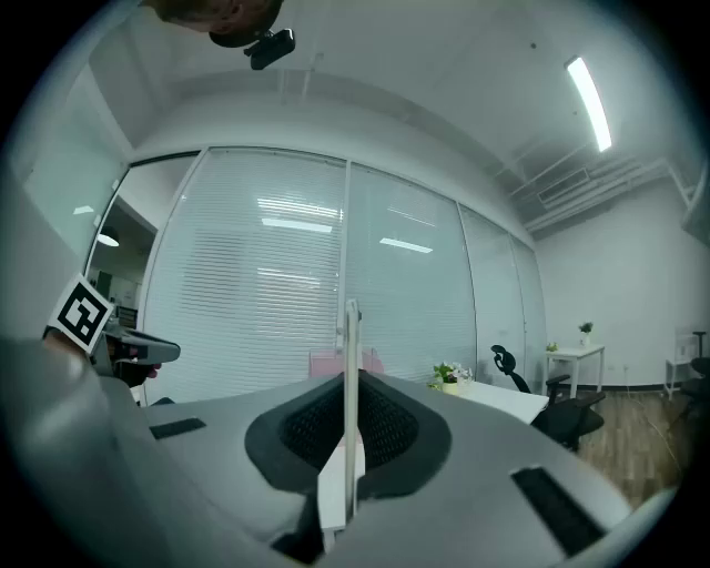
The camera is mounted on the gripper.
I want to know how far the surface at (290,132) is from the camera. I'd say 103.1 centimeters.
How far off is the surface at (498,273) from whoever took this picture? Maybe 143.4 centimeters.
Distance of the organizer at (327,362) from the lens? The depth is 76.7 centimeters.
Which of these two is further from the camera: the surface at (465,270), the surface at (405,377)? The farther one is the surface at (465,270).
